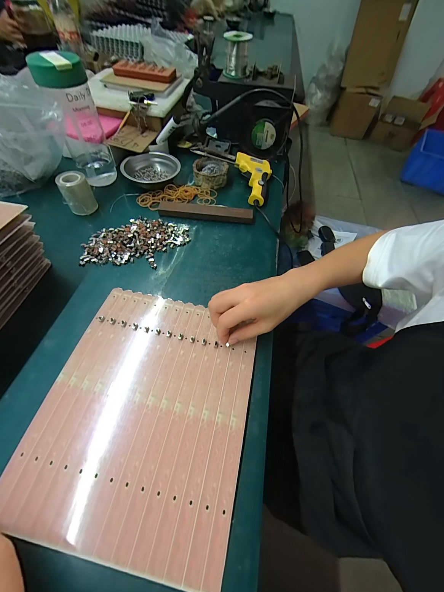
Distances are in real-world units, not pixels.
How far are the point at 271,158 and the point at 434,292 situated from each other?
0.530m

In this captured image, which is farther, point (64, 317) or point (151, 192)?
point (151, 192)

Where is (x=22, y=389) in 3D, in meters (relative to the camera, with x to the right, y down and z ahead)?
(-0.253, 0.119, 0.285)

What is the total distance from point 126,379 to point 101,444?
7.1 cm

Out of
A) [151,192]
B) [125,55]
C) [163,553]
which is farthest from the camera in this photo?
[125,55]

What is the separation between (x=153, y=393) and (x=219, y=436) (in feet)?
0.305

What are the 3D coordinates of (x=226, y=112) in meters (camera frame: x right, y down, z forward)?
(0.012, -0.461, 0.566)

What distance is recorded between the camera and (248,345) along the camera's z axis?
0.319m

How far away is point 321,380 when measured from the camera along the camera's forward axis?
37.2cm

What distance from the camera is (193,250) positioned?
42.9cm

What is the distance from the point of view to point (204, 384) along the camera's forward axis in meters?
0.287

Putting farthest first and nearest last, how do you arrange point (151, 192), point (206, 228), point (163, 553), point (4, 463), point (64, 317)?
1. point (151, 192)
2. point (206, 228)
3. point (64, 317)
4. point (4, 463)
5. point (163, 553)

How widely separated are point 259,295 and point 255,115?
20.05 inches

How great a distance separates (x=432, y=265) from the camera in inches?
9.21

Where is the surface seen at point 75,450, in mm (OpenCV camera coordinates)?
(-161, 170, 247)

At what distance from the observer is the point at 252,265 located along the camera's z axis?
16.27 inches

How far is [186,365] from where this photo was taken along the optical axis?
0.984ft

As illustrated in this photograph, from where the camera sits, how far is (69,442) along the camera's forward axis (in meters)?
0.251

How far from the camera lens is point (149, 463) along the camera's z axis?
24.4 cm

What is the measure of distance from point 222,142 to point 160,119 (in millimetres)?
174

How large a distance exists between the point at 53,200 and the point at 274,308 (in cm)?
60.6

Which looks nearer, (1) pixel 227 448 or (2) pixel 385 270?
(1) pixel 227 448
